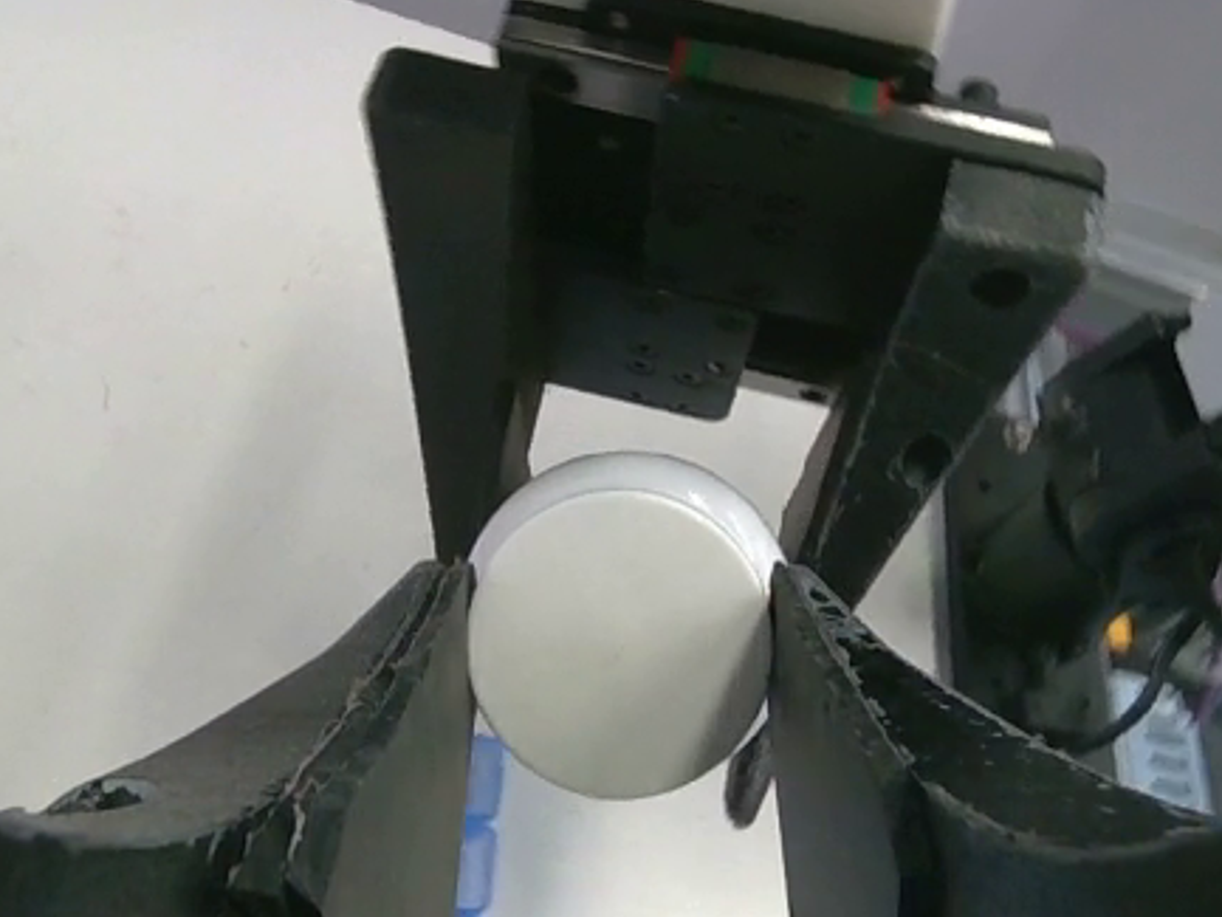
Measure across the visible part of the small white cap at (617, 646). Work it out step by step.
Real size ≈ 4.3 cm
Edge pixels: (604, 797), (635, 454)
Apparent size = √((635 - 604)² + (797 - 454)²) = 344 px
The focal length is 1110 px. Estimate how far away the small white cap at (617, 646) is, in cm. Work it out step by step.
Distance = focal length × real size / apparent size = 1110 × 4.3 / 344 = 13.9 cm
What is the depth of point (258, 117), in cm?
51.9
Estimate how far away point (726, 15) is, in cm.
15.7
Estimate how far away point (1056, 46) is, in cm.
61.5
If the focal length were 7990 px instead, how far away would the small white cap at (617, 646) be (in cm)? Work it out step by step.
Distance = focal length × real size / apparent size = 7990 × 4.3 / 344 = 99.9 cm
